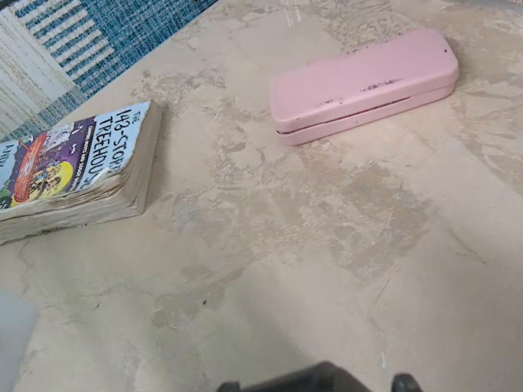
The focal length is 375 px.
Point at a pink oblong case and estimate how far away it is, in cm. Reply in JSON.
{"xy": [363, 86], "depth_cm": 31.7}
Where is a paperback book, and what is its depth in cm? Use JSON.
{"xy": [53, 175], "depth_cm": 35.6}
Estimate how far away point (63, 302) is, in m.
0.309
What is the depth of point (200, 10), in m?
0.597
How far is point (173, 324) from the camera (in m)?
0.275
